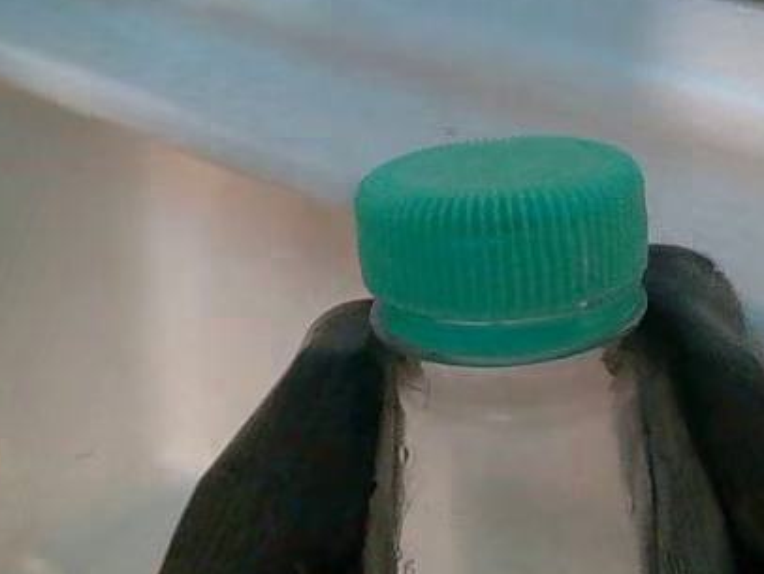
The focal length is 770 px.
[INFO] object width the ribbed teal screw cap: 2.9 centimeters
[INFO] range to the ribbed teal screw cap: 6.9 centimeters
